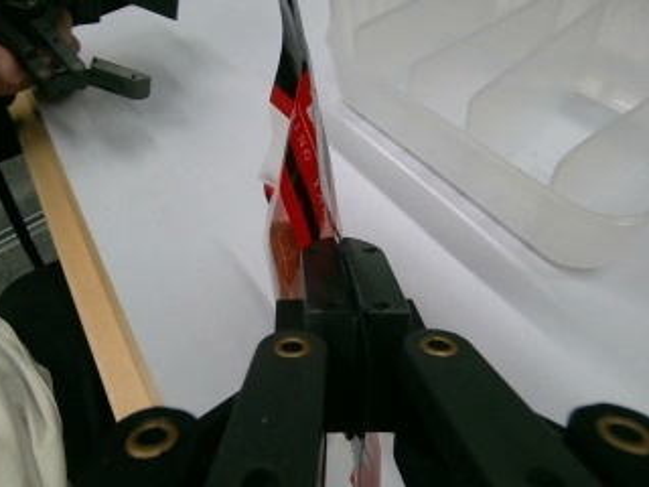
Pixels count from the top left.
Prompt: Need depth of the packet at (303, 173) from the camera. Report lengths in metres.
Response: 0.118 metres

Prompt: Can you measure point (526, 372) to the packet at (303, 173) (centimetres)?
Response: 15.0 centimetres

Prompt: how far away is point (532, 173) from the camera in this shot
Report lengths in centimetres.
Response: 27.5 centimetres

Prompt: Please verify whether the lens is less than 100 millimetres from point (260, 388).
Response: yes

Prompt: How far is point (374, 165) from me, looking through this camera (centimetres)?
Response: 29.2 centimetres

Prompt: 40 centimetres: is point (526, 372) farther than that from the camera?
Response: no

